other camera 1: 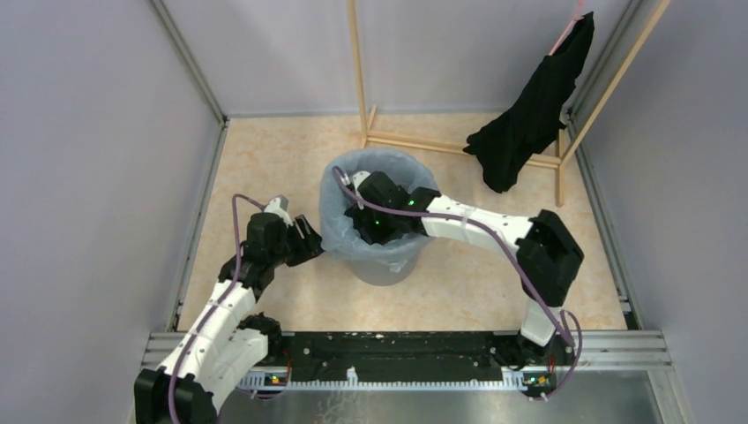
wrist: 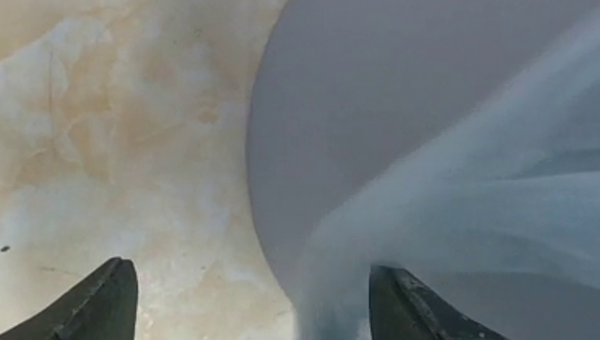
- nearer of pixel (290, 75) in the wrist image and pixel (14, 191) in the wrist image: pixel (14, 191) in the wrist image
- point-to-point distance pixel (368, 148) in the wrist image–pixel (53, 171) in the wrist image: 9.7cm
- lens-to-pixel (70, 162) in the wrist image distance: 20.7cm
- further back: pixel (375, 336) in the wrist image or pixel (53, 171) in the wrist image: pixel (53, 171) in the wrist image
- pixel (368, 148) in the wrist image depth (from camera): 19.5cm
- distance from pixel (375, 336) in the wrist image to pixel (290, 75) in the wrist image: 11.4cm
